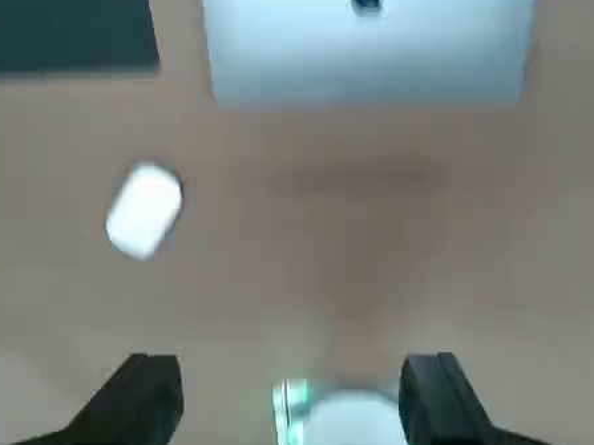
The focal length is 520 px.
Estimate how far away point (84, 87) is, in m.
0.527
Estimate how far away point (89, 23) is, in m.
0.498
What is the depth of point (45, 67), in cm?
51.8
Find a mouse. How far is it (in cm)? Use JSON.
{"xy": [145, 211], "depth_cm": 55.5}
